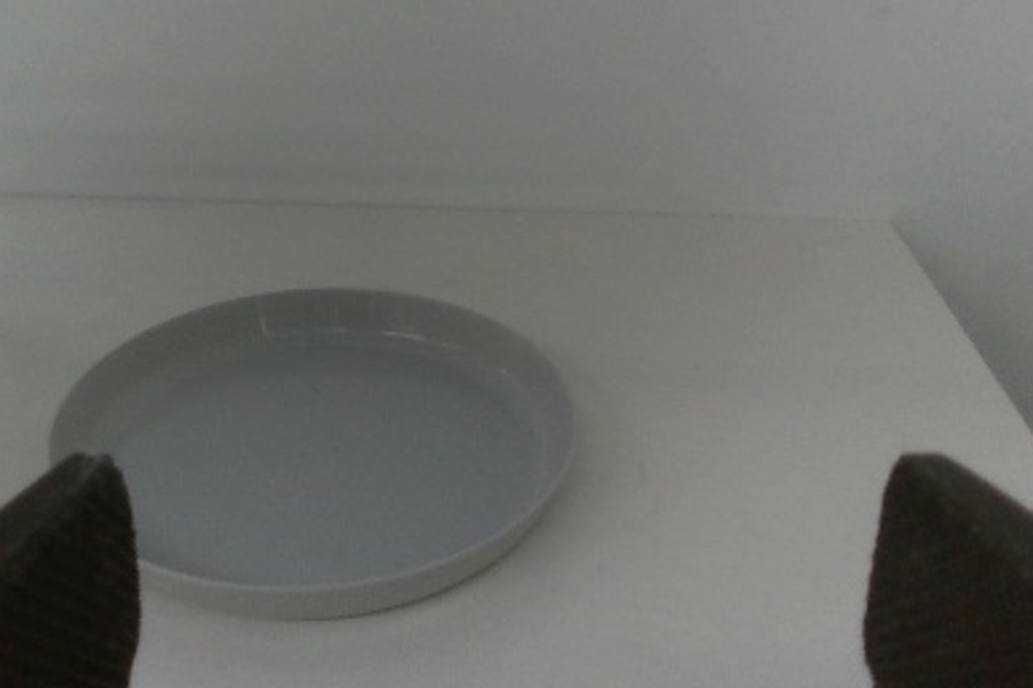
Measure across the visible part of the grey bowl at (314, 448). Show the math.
Physical size ≈ 18.6 cm
Edges: (49, 455), (574, 455)
Size in pixels = 574 − 49 = 525 px
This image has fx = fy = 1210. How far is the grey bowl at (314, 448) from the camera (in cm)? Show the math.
Depth = focal length × physical size / size in pixels = 1210 × 18.6 / 525 = 42.9 cm
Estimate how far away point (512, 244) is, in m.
0.621
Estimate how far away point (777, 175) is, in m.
0.639
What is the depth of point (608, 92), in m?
0.624
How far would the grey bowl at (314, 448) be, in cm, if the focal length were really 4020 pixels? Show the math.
Depth = focal length × physical size / size in pixels = 4020 × 18.6 / 525 = 142.4 cm
